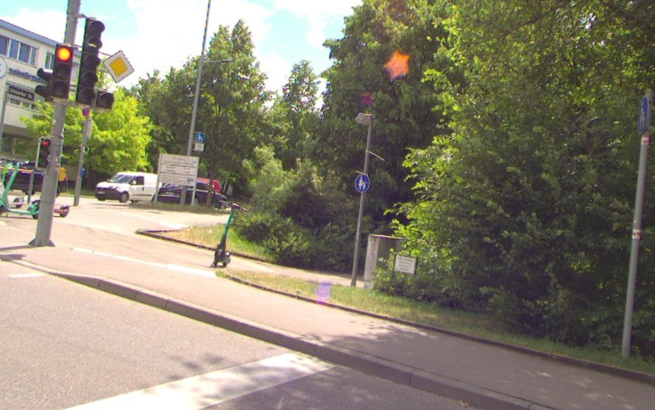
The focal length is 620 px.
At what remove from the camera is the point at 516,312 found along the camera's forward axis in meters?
8.26

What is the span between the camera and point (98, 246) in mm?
11360

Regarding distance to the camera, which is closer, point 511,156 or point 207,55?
point 511,156

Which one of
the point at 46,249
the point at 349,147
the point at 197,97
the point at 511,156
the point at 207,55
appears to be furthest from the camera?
the point at 207,55

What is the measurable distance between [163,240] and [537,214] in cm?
1103

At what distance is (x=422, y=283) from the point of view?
1240 cm

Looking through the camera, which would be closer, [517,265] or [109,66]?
[517,265]

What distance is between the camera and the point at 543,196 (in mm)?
8060

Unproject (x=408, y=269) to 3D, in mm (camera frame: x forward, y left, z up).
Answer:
(12745, -1663, -1275)

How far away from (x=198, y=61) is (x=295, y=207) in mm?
10108

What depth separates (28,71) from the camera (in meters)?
44.9

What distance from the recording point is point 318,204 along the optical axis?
21.0 m

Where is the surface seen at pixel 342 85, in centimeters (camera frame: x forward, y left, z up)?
(2430, -58, 453)

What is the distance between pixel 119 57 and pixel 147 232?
6.84m

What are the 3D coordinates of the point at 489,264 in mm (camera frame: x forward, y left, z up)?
(8571, -2244, -791)

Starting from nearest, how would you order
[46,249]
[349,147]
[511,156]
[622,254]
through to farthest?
[622,254]
[511,156]
[46,249]
[349,147]

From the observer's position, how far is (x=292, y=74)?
1431 inches

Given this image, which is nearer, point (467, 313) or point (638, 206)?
point (638, 206)

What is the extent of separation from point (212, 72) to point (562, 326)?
2175 centimetres

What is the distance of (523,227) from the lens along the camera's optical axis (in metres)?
8.40

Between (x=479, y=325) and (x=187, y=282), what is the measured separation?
423 cm

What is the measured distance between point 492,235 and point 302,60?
29.6 meters

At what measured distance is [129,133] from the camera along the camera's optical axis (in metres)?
45.3
